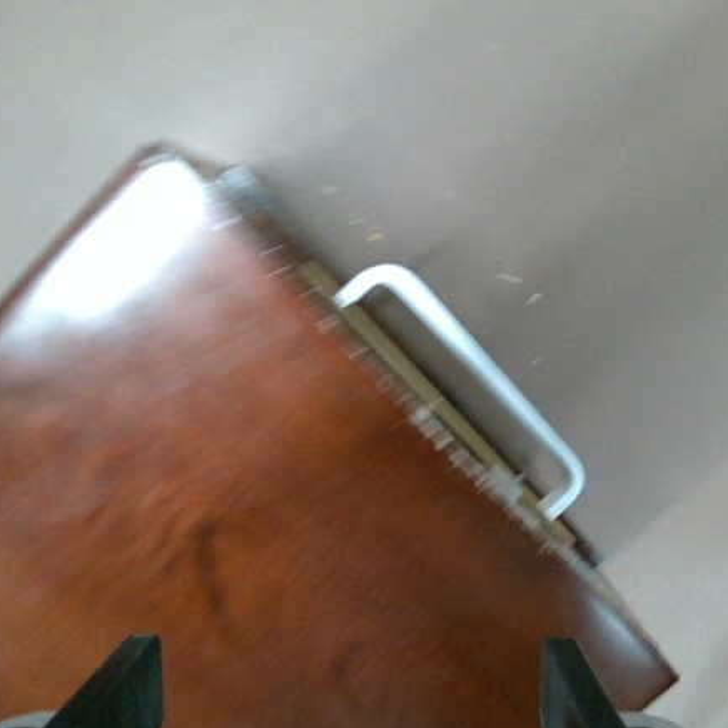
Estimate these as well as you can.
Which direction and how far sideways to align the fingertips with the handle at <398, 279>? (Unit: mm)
12 mm right.
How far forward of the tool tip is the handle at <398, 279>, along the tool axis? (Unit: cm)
15.2 cm.
